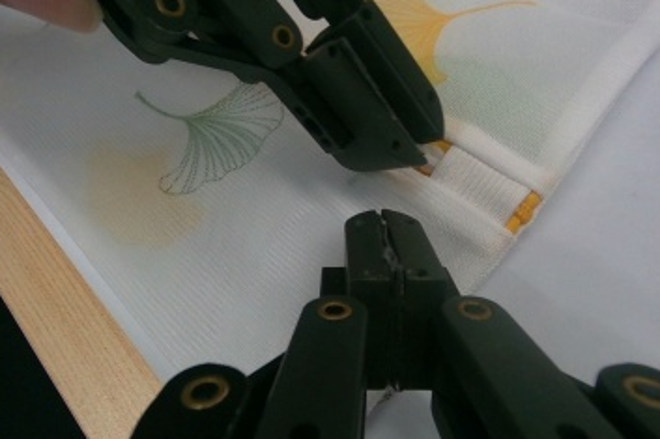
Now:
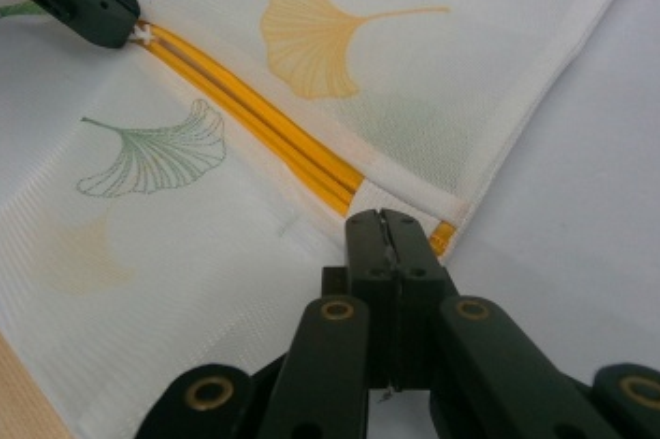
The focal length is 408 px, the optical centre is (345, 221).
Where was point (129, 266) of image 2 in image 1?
[203, 206]
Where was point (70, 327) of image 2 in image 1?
[140, 259]
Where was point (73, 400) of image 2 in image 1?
[144, 328]
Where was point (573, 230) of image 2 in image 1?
[649, 213]
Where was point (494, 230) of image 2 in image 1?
[572, 205]
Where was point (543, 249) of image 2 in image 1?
[619, 227]
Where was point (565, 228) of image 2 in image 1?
[641, 210]
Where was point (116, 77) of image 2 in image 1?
hidden
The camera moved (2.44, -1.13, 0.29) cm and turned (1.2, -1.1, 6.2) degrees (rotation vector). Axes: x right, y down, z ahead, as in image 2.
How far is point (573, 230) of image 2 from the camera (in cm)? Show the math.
Match in image 1: (649, 213)
Lens distortion: small
With the camera's turn undone = (649, 213) rotated by (-1.2, 1.1, -6.2) degrees = (659, 188)
Shift in x = 659 - 573 = 86 px
Pixels from centre = 659 - 345 = 314 px
Depth = (focal length * move right - pixels from centre * move ahead) / shift = (408 * 2.44 - 314 * 0.29) / 86 = (995.52 - 91.06) / 86 = 904.46 / 86 = 10.5 cm
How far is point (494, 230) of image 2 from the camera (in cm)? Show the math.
Match in image 1: (572, 205)
Lens distortion: small
With the camera's turn undone = (572, 205) rotated by (-1.2, 1.1, -6.2) degrees = (579, 188)
Shift in x = 579 - 494 = 85 px
Pixels from centre = 579 - 345 = 234 px
Depth = (focal length * move right - pixels from centre * move ahead) / shift = (408 * 2.44 - 234 * 0.29) / 85 = (995.52 - 67.86) / 85 = 927.66 / 85 = 10.9 cm
